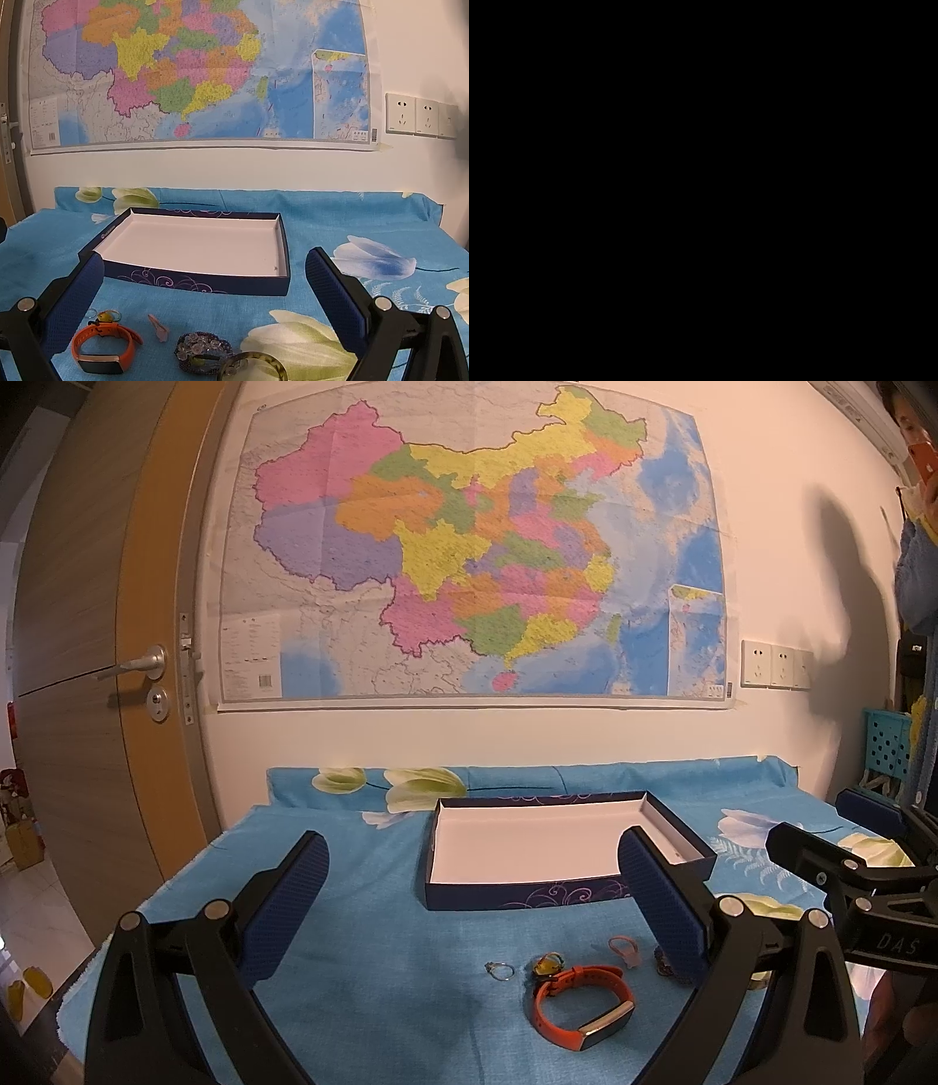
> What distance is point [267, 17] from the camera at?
42 centimetres
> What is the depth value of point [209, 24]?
43 centimetres
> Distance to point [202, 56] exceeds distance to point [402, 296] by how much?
20 centimetres
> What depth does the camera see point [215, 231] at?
44 centimetres
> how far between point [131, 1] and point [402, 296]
76 centimetres
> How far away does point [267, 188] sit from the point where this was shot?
53 centimetres
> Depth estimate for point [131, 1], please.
42 centimetres
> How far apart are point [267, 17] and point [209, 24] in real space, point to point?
12 centimetres
